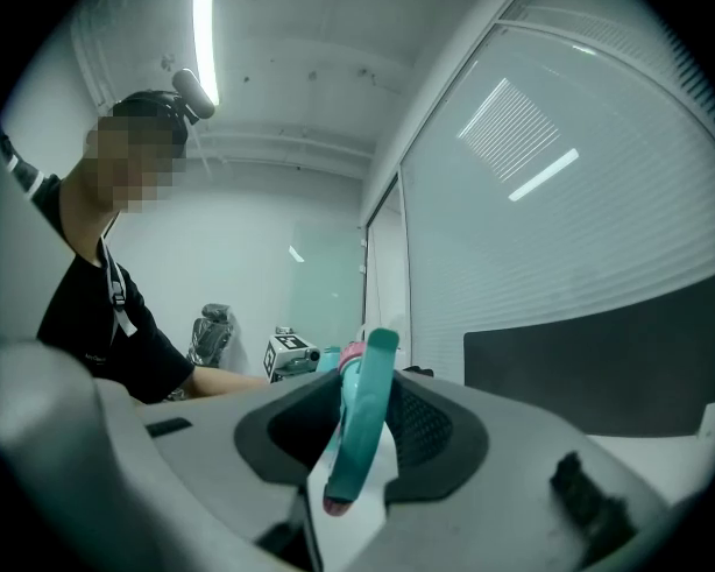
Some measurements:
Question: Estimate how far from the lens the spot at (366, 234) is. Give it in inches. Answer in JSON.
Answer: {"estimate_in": 89.9}

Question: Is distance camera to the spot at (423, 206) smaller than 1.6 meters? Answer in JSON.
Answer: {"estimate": true}

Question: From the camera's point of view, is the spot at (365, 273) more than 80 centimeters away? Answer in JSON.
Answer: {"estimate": true}

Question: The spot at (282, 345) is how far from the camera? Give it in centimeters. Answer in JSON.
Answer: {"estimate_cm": 28.6}

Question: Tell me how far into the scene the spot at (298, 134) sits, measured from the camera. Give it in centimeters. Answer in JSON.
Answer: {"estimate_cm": 213.5}

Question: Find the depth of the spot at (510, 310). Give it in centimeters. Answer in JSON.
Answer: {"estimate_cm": 41.2}

